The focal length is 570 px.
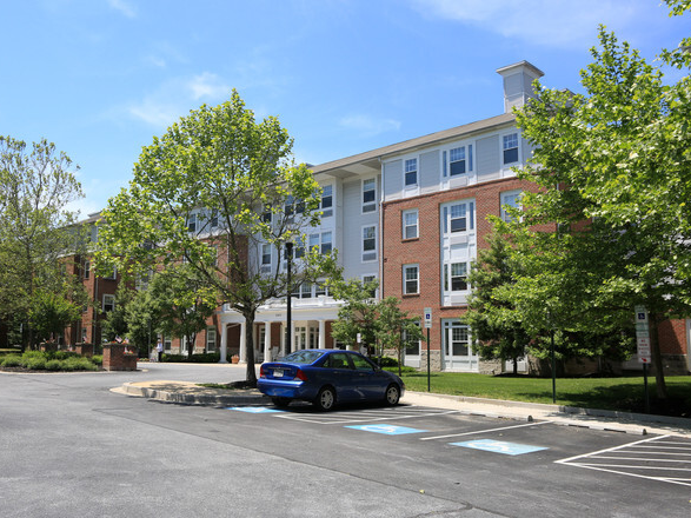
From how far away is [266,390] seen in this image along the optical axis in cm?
1428

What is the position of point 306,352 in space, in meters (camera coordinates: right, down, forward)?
(-1.01, 2.44, 14.94)

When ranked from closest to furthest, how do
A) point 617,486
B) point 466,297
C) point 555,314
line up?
point 617,486, point 555,314, point 466,297

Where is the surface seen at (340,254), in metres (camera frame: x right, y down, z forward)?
(-0.32, -0.28, 38.41)

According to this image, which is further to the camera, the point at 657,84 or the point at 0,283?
the point at 0,283

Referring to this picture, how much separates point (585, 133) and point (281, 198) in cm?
1058

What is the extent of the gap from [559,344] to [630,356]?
3394mm

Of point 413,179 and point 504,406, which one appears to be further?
point 413,179

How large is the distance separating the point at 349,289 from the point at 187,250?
5645 mm

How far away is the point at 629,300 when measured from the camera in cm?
1364

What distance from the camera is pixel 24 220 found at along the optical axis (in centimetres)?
3188

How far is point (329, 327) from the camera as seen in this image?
40.5 m

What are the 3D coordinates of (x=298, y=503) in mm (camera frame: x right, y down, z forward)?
(-466, 2420, 5676)

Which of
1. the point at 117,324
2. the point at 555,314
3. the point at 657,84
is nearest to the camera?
the point at 657,84

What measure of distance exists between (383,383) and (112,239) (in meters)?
9.48

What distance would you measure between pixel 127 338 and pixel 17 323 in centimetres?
1225

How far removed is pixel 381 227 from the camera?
3540cm

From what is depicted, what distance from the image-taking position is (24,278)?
104 feet

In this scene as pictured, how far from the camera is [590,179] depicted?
12.4 metres

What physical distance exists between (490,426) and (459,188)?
21.5 meters

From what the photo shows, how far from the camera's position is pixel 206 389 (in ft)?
60.2

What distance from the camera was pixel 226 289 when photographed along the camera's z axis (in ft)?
64.2

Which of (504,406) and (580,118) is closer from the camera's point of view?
(580,118)
